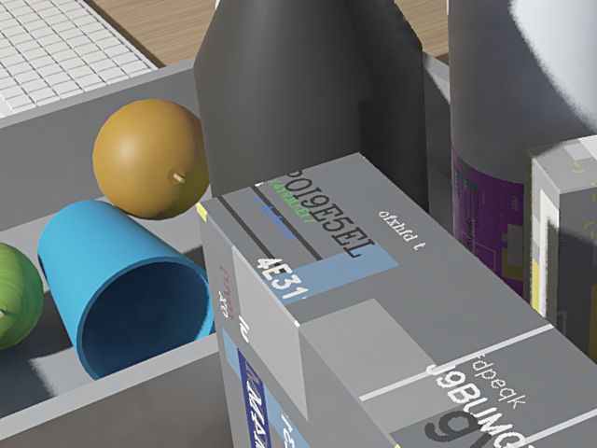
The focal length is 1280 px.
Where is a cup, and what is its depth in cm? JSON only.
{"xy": [130, 303], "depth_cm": 73.9}
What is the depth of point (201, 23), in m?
1.109
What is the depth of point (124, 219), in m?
0.709
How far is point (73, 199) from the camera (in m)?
0.859
